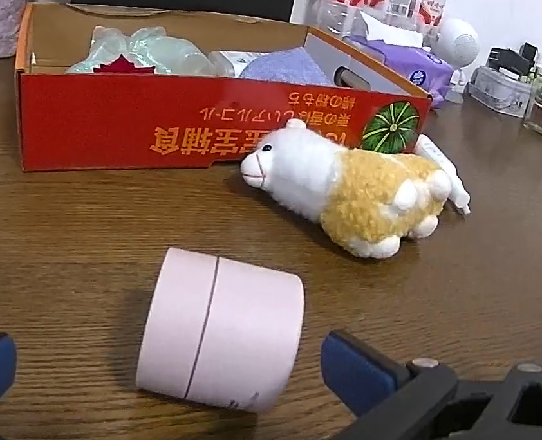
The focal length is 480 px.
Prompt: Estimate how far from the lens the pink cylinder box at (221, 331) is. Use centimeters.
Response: Looks like 15.4 cm.

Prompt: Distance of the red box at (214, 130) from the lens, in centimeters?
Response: 32.6 cm or so.

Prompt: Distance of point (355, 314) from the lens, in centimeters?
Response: Looks like 25.4 cm.

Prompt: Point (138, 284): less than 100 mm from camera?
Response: no

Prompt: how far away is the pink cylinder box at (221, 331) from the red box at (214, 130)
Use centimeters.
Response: About 20.0 cm.

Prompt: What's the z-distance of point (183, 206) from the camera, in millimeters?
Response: I'd estimate 299 mm.

